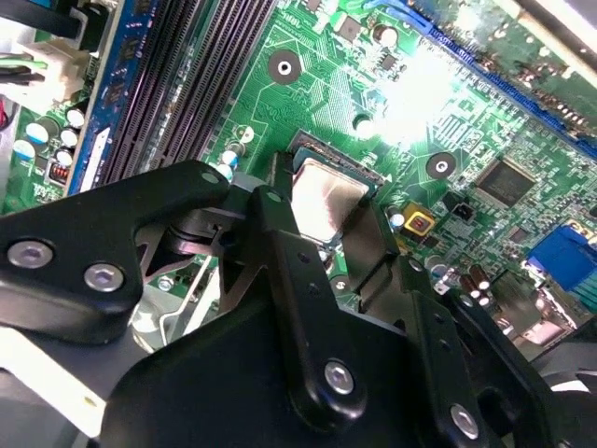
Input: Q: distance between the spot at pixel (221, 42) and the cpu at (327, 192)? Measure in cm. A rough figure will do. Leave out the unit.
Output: 7
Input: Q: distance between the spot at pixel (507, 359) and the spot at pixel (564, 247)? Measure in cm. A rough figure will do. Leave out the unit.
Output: 8
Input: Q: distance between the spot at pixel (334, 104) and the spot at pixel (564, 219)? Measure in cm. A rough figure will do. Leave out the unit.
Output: 12
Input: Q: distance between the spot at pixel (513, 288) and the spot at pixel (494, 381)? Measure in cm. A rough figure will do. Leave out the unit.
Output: 8
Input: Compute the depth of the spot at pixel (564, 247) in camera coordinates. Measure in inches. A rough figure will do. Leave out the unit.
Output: 6
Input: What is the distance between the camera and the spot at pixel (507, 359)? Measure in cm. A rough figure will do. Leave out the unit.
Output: 11
